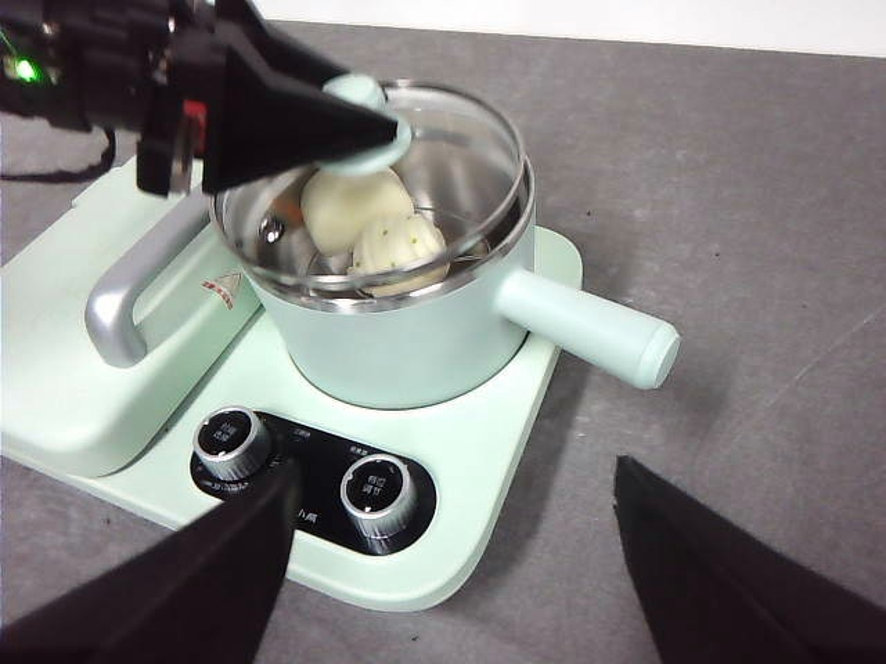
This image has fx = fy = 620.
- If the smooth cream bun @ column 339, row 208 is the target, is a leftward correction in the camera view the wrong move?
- no
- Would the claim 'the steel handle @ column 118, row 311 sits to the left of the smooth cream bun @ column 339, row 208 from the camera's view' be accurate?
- yes
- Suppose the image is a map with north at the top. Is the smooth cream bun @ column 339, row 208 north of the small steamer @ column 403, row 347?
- yes
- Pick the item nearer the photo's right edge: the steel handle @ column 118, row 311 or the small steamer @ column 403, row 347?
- the small steamer
